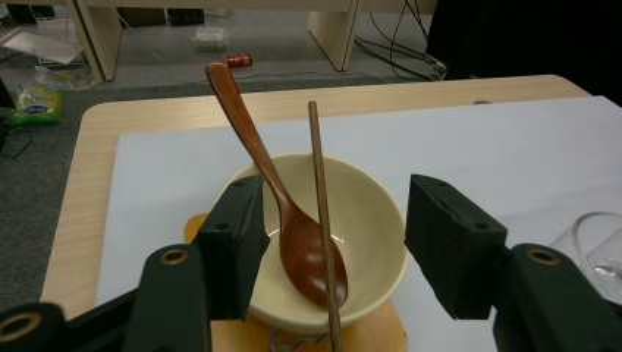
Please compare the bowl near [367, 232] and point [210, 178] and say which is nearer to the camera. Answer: The bowl near [367, 232]
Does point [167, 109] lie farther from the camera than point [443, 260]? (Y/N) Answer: Y
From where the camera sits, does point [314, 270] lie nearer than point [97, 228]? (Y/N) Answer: Y
